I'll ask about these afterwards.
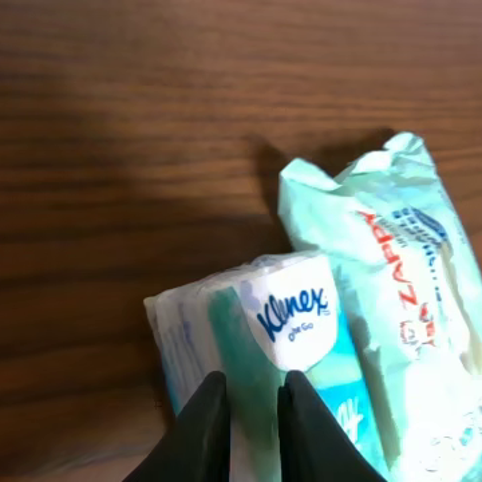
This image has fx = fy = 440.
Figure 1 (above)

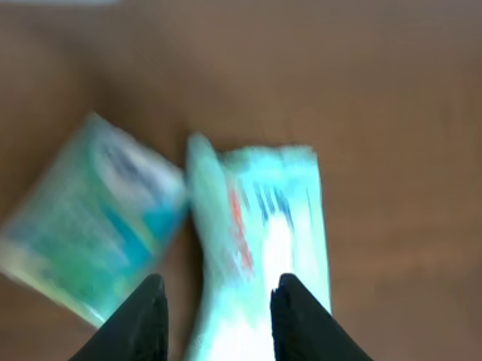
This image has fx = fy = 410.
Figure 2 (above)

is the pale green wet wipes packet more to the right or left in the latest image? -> left
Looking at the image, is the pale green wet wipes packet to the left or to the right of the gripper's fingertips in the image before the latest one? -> right
